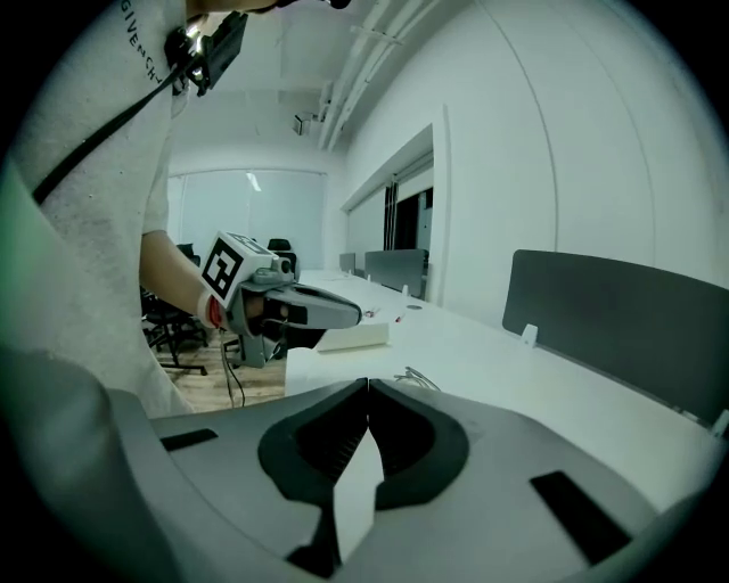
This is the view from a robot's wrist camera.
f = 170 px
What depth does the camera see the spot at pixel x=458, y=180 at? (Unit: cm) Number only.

67

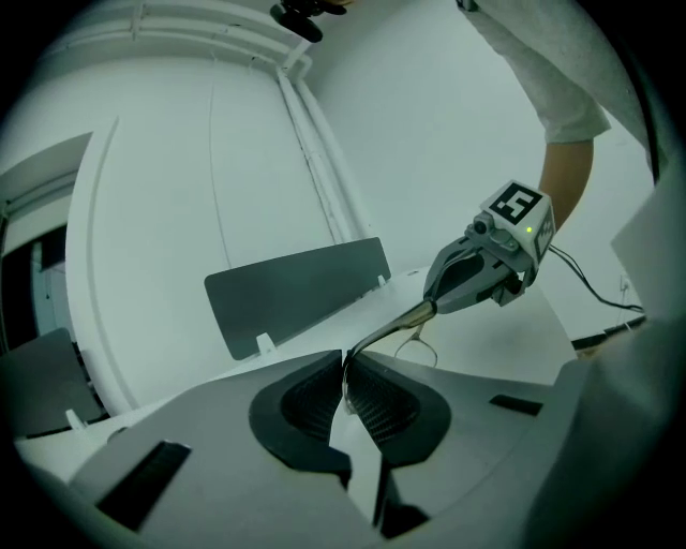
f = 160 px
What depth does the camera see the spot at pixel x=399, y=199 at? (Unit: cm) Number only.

86

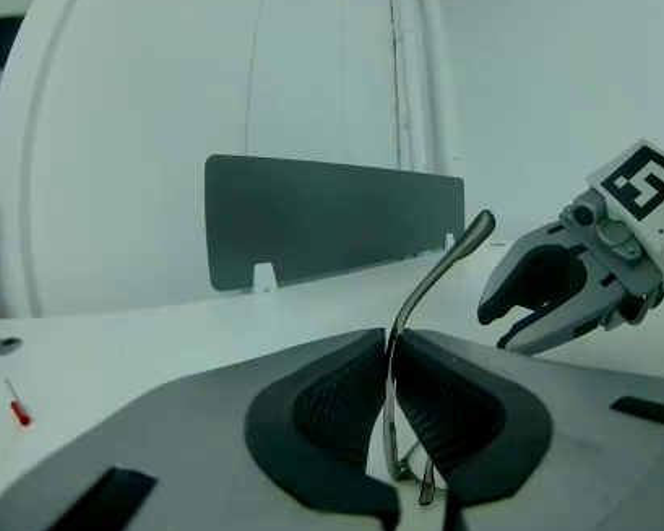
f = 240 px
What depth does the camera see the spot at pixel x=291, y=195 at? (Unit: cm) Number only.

48

